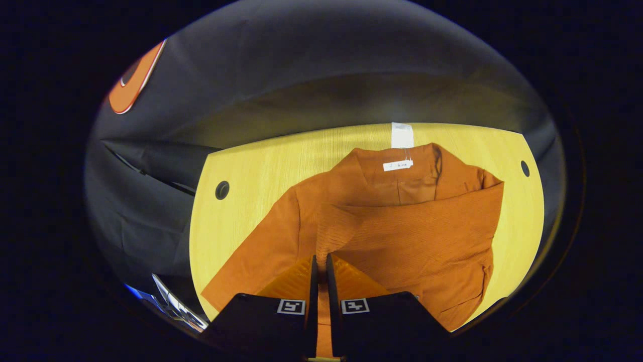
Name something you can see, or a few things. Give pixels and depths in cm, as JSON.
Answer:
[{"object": "white tag", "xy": [398, 165], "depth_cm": 27.1}]

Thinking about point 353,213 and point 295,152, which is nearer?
point 353,213

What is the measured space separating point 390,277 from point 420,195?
158 mm

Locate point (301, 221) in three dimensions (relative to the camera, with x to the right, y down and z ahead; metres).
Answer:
(-0.037, 0.073, 0.274)

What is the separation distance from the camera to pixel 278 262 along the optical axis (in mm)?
252

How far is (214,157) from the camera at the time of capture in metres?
0.43

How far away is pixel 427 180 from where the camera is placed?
9.69 inches

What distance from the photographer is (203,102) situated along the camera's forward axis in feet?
0.57

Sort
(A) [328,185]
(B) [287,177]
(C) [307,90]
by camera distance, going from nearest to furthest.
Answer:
(C) [307,90], (A) [328,185], (B) [287,177]

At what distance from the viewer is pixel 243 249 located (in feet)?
0.93

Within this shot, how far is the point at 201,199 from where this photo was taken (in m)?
0.39

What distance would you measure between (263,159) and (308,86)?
23.4cm

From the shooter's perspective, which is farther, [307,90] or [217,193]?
[217,193]

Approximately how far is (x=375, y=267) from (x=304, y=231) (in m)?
0.14

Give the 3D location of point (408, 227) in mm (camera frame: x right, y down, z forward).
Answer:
(132, 72, 215)

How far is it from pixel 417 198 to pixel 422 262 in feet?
0.39

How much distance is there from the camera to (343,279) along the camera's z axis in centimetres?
9.4

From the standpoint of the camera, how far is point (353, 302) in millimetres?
60
